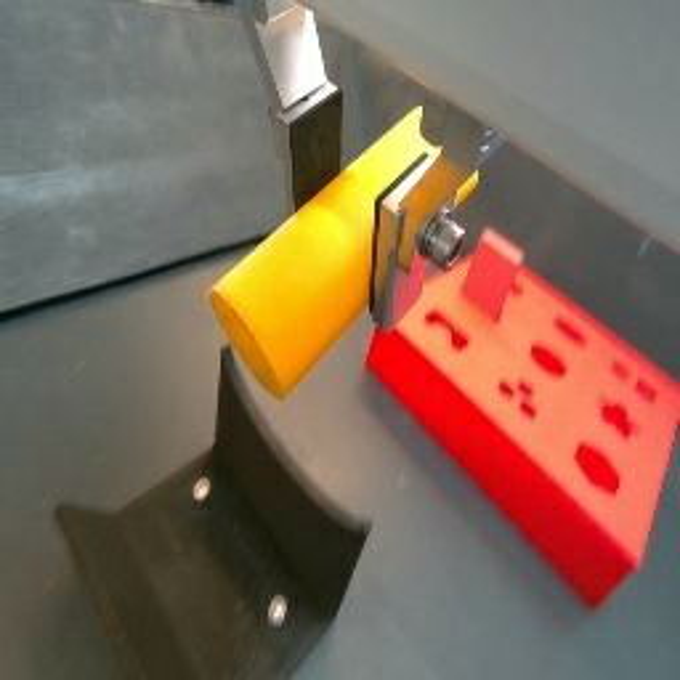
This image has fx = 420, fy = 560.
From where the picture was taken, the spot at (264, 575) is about 0.247 meters away.
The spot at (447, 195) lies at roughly 0.109 meters from the camera.
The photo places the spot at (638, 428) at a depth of 0.357 meters.
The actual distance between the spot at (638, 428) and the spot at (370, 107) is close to 0.489 meters.
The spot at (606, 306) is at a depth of 0.489 meters.
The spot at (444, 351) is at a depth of 0.355 meters.
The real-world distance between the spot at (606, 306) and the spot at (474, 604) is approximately 0.354 meters.
